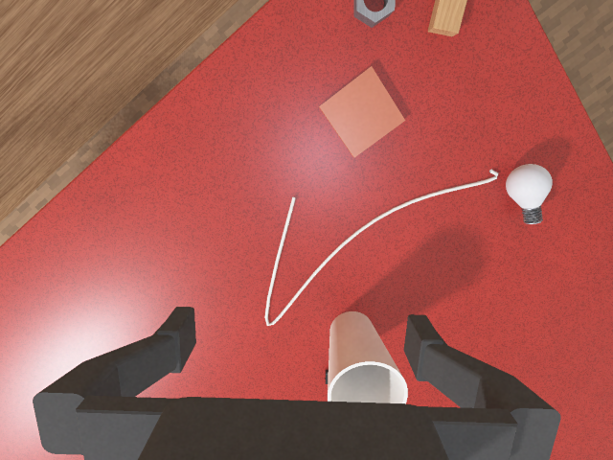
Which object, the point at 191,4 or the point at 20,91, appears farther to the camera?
the point at 191,4

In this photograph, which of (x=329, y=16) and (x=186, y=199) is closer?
(x=329, y=16)

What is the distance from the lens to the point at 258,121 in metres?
0.337

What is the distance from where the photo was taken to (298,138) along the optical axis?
34.2 cm

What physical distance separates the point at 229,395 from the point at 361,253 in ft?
0.776

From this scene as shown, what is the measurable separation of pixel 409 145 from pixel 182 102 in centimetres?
22.1

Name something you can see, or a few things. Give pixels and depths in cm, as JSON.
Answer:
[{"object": "cup", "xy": [359, 350], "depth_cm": 31.5}, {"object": "bulb", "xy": [530, 190], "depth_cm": 32.5}, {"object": "tile", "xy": [362, 112], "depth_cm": 32.9}, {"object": "nut", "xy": [373, 16], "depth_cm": 29.9}]

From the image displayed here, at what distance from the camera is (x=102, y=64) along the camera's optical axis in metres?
0.820

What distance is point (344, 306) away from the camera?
0.395 m

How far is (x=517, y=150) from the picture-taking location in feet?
1.146

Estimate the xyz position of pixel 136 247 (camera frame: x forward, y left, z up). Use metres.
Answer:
(0.371, 0.179, -0.019)

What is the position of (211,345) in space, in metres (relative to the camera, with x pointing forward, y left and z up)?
(0.407, 0.110, -0.133)

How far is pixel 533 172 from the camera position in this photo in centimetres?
32.4

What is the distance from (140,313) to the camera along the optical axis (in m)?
0.394

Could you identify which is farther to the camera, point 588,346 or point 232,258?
point 588,346

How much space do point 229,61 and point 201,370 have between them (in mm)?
336

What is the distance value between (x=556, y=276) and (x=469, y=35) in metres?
0.269

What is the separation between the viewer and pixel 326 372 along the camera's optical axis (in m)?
0.412
